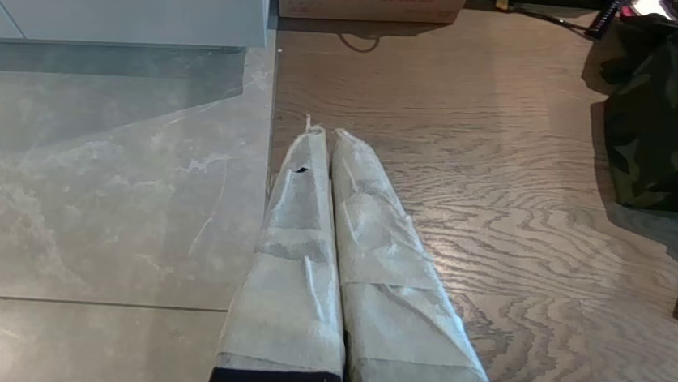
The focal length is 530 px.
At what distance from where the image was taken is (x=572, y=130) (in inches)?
34.15

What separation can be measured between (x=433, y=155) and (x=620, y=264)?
296mm

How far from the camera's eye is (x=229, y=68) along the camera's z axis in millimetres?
853

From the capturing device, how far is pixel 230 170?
784 millimetres

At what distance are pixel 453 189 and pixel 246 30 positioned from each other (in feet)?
1.248

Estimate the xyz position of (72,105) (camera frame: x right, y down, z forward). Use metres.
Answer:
(-0.429, -0.138, 0.797)

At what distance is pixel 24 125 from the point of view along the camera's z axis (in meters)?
0.774

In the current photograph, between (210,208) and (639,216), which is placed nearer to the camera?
(210,208)

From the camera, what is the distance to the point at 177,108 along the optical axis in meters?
0.815

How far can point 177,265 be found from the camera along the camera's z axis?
71.9 cm

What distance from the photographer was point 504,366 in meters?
0.720

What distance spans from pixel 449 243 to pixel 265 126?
0.327 meters

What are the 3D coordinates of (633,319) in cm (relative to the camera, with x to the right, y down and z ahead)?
(39.3, 17.3, 76.2)

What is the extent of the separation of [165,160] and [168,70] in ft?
0.540

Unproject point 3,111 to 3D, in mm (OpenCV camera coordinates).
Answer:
(-537, -127, 780)

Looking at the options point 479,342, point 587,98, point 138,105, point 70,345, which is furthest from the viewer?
point 587,98

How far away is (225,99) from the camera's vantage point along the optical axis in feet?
2.725

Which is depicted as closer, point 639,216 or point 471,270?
point 471,270

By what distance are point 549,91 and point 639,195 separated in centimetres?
21.3

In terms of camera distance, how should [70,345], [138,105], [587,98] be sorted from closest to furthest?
[70,345]
[138,105]
[587,98]

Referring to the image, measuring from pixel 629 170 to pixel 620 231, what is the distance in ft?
0.290

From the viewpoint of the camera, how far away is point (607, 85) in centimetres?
90.8
